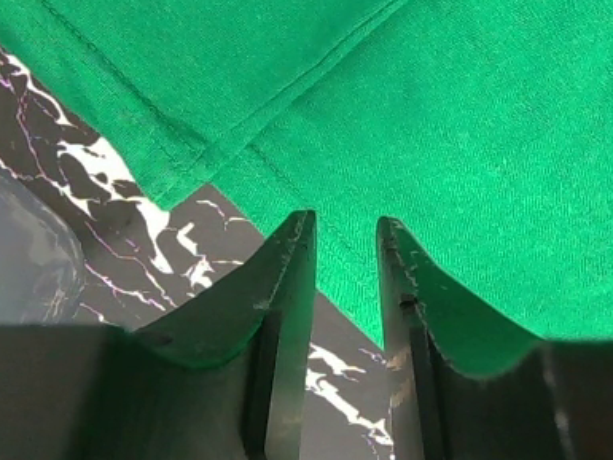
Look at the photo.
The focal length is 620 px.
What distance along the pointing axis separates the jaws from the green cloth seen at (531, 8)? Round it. 0.04 m
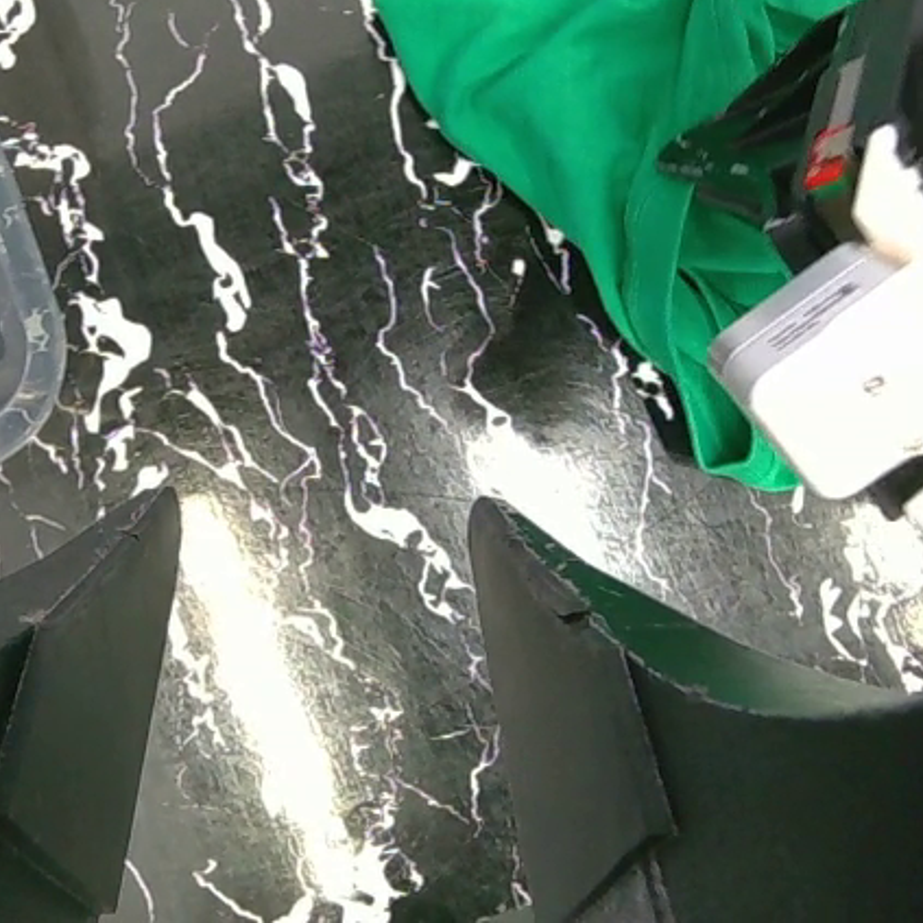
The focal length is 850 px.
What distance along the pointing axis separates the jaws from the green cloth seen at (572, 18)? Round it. 0.23 m
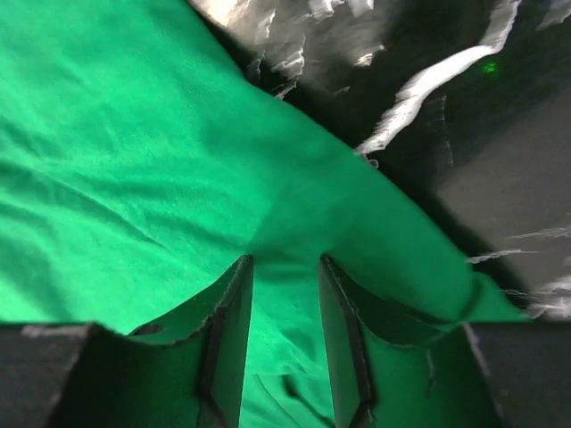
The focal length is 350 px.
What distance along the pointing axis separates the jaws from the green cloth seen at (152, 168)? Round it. 0.03 m
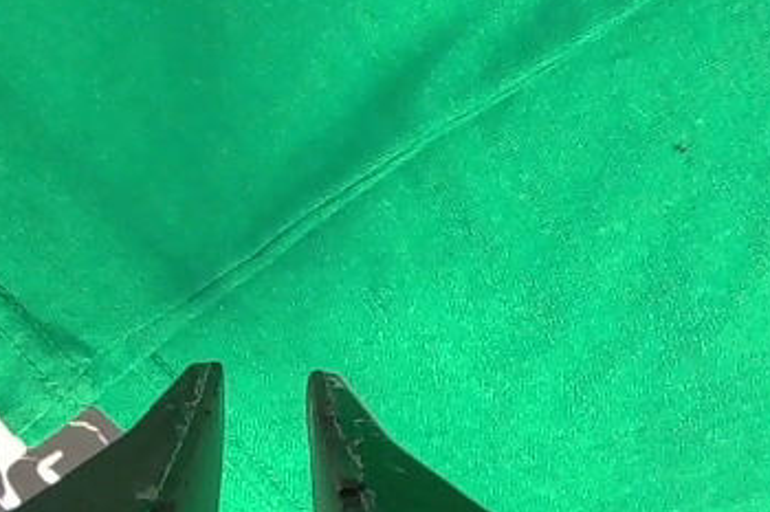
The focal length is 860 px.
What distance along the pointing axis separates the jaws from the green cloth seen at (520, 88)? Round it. 0.04 m
